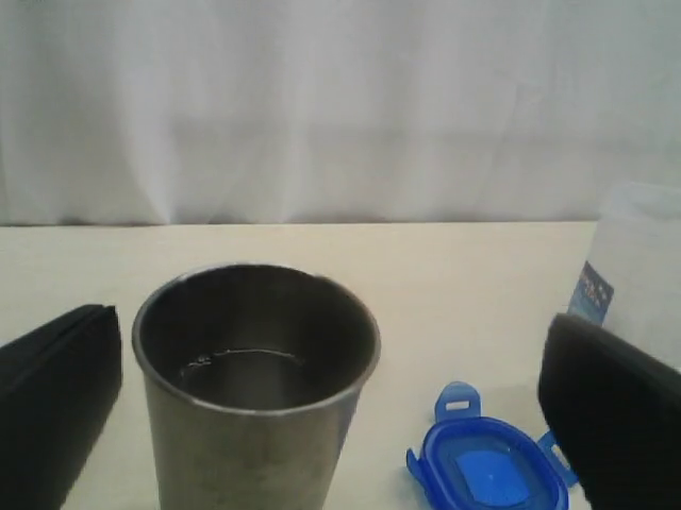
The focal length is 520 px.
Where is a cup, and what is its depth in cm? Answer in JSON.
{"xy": [256, 355], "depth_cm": 24.7}
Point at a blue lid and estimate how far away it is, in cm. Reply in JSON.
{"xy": [479, 462], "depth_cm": 33.8}
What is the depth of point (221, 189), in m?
0.576
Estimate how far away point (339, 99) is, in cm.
56.2
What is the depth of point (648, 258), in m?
0.298
